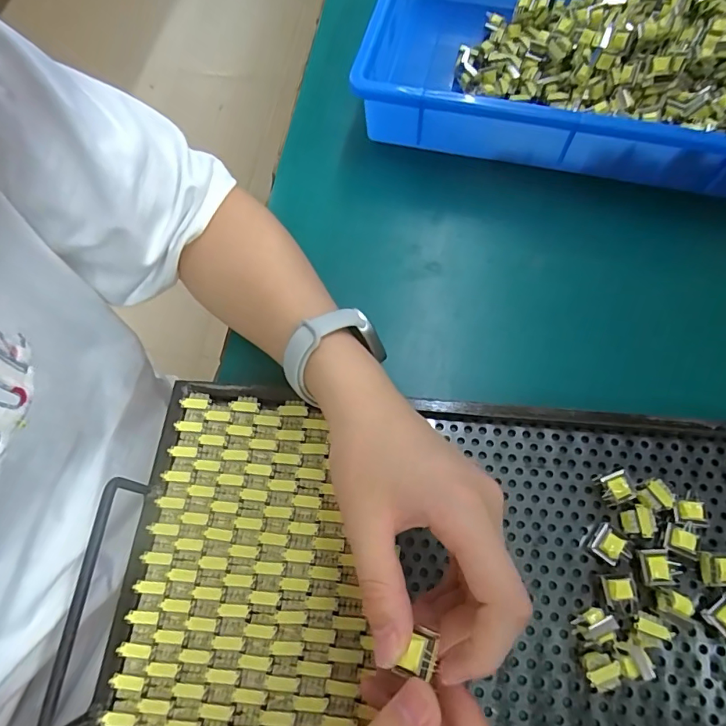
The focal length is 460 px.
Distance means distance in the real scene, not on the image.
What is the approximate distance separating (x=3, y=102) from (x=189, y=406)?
0.185m

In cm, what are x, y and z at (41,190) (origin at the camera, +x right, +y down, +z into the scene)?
(-16.2, -8.7, 24.1)

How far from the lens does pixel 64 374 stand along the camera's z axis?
1.066 ft

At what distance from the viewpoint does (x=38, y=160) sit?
0.233 m

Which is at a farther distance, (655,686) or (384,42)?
(384,42)

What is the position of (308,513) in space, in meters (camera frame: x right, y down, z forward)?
(-0.034, 0.096, 0.291)

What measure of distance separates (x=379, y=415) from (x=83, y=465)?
0.271 meters

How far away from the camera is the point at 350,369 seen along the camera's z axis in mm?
250

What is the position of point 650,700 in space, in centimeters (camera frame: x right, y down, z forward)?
(16.6, 19.4, 25.6)

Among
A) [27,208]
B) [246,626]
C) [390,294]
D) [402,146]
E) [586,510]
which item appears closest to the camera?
[27,208]

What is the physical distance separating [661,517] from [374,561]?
202 mm

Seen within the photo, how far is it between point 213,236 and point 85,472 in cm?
21.8

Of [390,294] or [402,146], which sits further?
[402,146]

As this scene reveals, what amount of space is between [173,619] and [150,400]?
214 mm

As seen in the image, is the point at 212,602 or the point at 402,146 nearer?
the point at 212,602

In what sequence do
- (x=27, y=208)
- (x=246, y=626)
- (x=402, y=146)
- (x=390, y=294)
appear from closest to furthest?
(x=27, y=208)
(x=246, y=626)
(x=390, y=294)
(x=402, y=146)

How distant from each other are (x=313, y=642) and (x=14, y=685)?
240 mm

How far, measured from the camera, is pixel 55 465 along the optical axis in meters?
0.338

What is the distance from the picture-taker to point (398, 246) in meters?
0.389

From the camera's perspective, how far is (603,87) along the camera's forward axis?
0.398 meters

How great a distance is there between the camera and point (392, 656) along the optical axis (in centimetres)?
18.1

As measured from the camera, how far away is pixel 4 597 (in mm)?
319

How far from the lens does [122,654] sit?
10.39 inches
